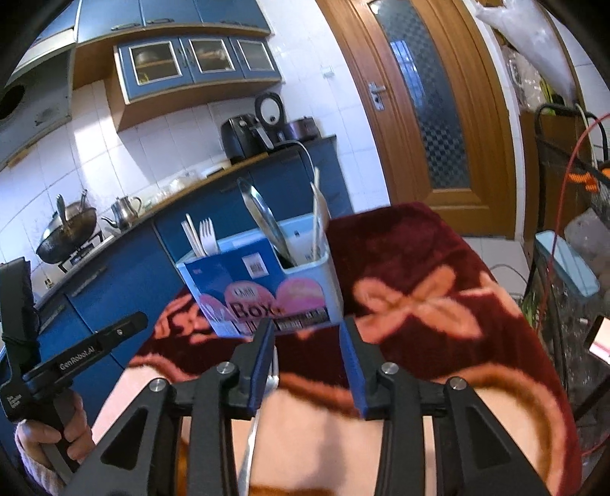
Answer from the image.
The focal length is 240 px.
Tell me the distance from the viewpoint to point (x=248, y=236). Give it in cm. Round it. 30
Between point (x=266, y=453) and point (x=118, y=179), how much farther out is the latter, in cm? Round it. 70
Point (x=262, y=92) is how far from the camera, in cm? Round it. 140
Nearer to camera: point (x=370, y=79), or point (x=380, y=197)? point (x=370, y=79)
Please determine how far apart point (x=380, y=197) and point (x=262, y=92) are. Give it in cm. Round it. 119
